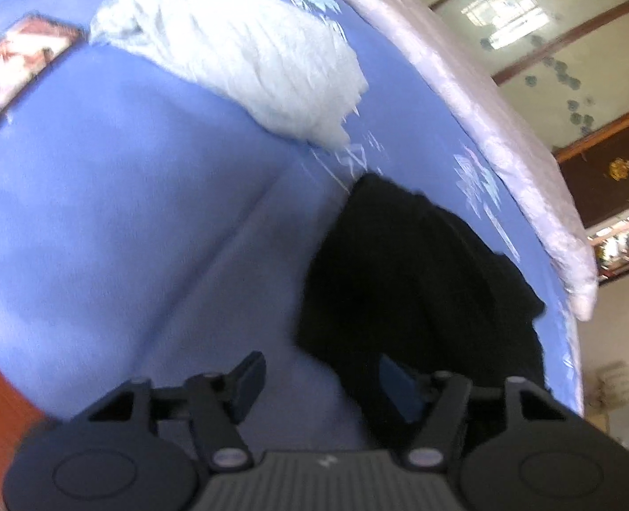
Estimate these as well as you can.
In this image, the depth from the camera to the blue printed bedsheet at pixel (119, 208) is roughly 17.3cm.
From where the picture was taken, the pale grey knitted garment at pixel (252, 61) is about 28.1cm away.
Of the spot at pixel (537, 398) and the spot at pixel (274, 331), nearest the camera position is the spot at pixel (537, 398).
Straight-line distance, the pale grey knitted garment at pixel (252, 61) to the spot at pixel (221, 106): 6.6cm.
